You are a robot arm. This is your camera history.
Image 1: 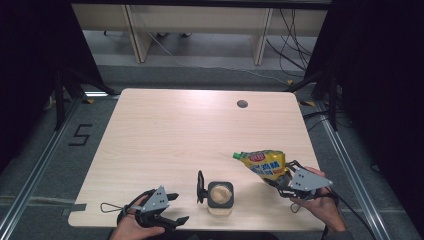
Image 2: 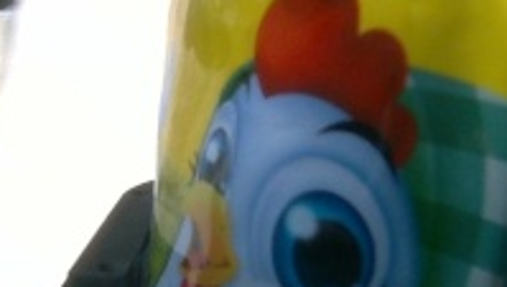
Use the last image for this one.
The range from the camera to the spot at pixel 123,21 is 12.5 inches.
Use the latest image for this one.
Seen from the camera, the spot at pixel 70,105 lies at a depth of 9.8 inches.
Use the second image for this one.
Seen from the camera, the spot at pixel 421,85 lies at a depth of 2.1 inches.
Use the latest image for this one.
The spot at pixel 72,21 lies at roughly 11.7 inches from the camera.
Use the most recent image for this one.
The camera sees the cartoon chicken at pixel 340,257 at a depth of 2.3 inches.
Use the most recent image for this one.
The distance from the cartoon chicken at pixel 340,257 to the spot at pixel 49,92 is 8.7 inches.
